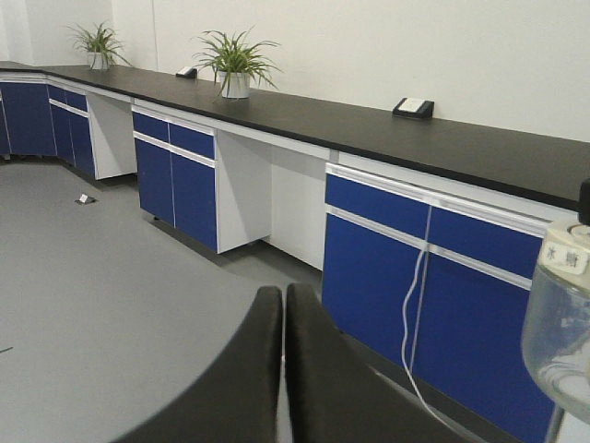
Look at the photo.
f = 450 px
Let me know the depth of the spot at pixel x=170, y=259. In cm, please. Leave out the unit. 221.3
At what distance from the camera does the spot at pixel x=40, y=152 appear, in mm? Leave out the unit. 3680
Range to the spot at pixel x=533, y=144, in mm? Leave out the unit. 1413
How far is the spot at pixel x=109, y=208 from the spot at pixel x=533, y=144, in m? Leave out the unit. 2.318
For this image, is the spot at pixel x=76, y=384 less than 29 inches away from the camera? Nope.
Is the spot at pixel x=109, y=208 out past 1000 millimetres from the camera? Yep.
